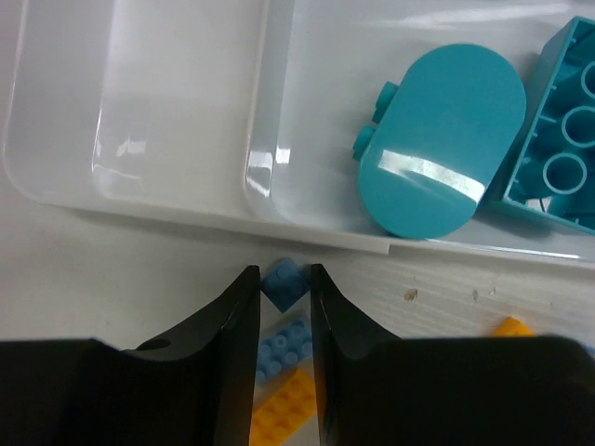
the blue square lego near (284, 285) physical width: 17 millimetres.
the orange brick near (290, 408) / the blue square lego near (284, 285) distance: 49 millimetres.
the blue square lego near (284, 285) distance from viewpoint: 149 millimetres.
